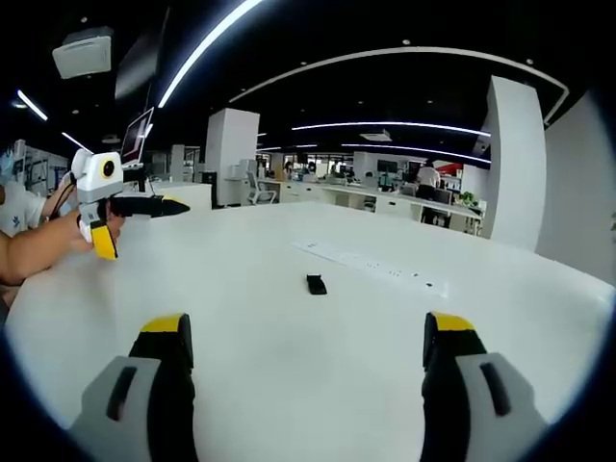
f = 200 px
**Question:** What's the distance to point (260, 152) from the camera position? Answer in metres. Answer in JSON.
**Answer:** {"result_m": 5.678}

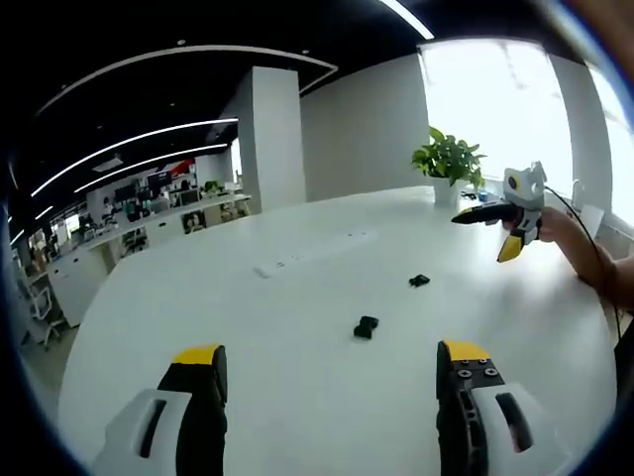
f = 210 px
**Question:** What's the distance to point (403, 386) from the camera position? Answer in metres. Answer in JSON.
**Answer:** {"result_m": 0.135}

